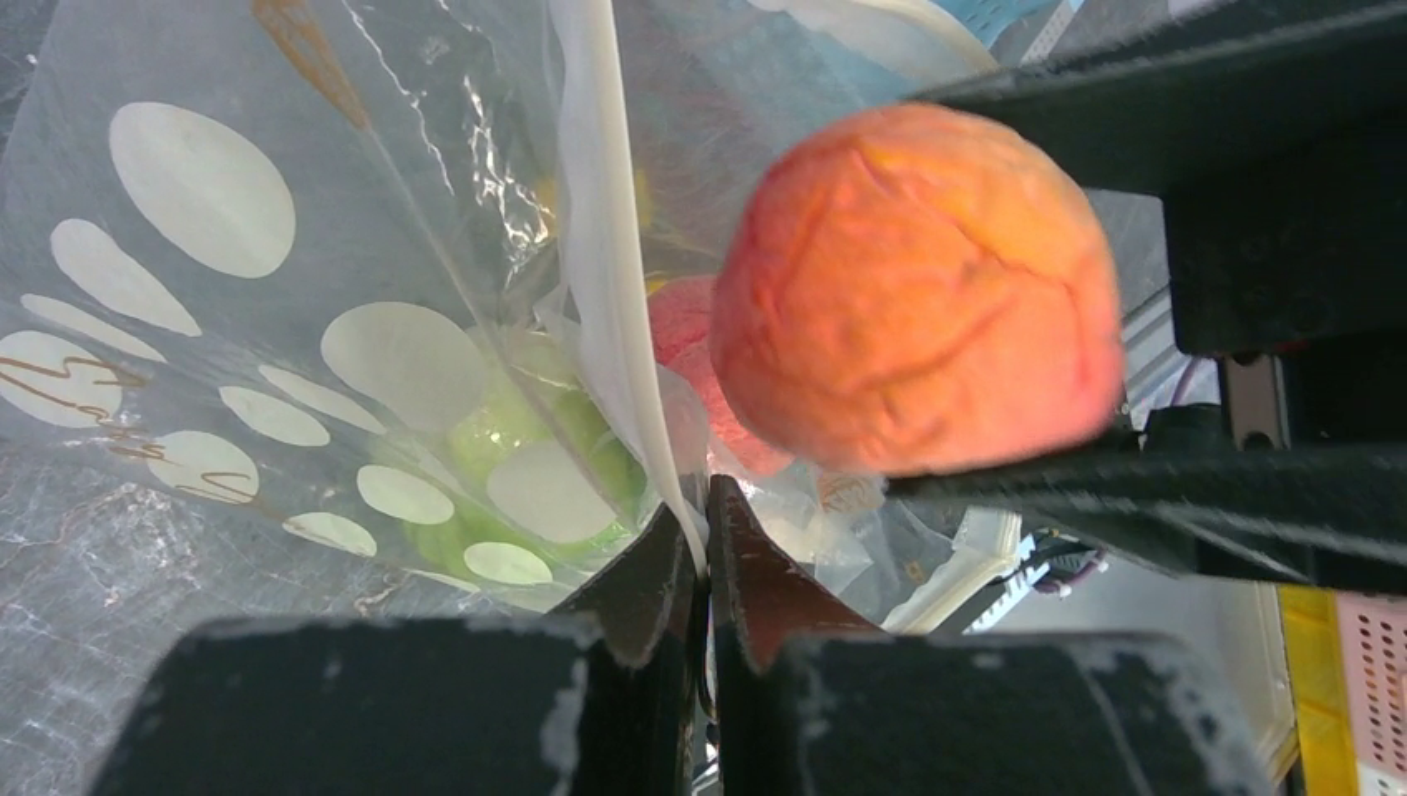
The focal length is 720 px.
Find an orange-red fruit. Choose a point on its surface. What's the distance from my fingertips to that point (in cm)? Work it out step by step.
Where the fingertips would meet: pixel (705, 489), depth ~ 14.9 cm
Orange-red fruit: pixel (916, 347), depth ~ 10.9 cm
Forward = object depth - fingertip depth = 10.9 - 14.9 = -4.0 cm
Right of the fingertips ~ 3.3 cm
Down from the fingertips ~ -2.7 cm
Total distance = sqrt(forward**2 + right**2 + down**2) = sqrt((-4.0)**2 + 3.3**2 + (-2.7)**2) = 5.8 cm
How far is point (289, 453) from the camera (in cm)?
26.7
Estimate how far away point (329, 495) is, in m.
0.273
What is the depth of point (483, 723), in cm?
3.1
